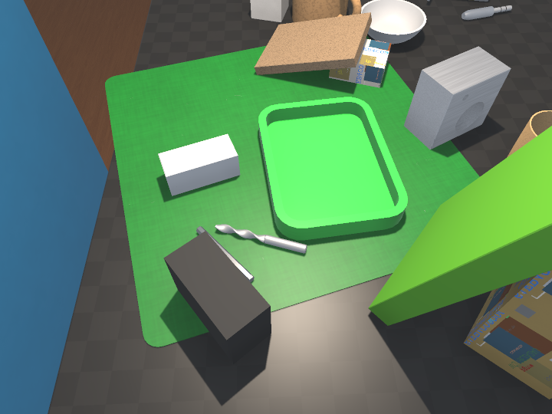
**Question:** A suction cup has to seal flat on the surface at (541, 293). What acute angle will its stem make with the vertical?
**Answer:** 90°

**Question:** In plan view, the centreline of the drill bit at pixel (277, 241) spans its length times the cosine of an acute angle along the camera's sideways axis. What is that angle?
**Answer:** 17°

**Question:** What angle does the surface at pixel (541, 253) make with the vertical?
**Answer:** 0°

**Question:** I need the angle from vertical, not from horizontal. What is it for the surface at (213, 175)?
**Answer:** 0°

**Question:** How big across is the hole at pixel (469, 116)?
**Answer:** 3 cm

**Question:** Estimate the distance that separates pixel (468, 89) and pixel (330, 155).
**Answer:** 13 cm

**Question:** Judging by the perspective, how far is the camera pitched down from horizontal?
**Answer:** 54°

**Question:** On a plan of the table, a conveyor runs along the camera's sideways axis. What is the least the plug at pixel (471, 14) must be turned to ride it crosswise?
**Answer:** 74°

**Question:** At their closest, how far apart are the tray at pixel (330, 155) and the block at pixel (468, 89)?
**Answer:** 4 cm

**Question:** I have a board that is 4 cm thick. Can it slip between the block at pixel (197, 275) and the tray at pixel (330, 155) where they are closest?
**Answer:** Yes

